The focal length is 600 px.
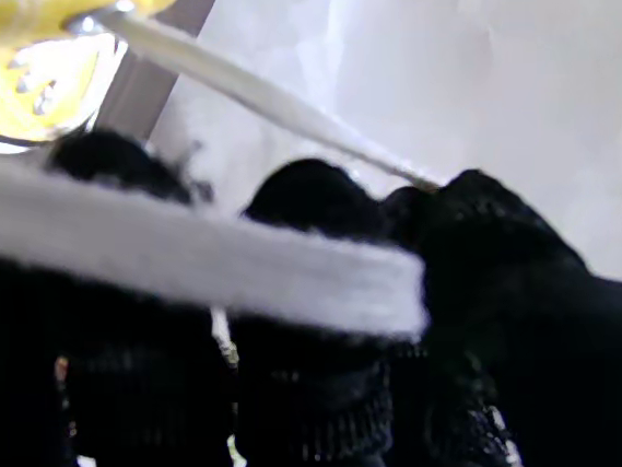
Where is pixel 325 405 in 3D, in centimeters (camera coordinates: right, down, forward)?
(0.2, 2.3, 7.9)

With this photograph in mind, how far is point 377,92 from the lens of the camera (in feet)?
1.673

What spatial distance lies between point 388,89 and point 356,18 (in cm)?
6.4

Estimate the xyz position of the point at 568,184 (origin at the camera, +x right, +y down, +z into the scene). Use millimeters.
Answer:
(213, -40, 527)

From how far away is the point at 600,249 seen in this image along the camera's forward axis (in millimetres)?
525

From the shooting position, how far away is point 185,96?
0.484m

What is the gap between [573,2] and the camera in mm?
534

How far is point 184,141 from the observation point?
484mm

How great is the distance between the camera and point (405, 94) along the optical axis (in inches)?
20.18

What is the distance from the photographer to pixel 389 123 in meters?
0.510

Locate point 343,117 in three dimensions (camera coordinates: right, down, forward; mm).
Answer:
(25, -94, 506)

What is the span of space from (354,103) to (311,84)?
0.129 feet

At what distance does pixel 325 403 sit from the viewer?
3.09 inches

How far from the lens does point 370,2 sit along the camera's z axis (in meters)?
0.510
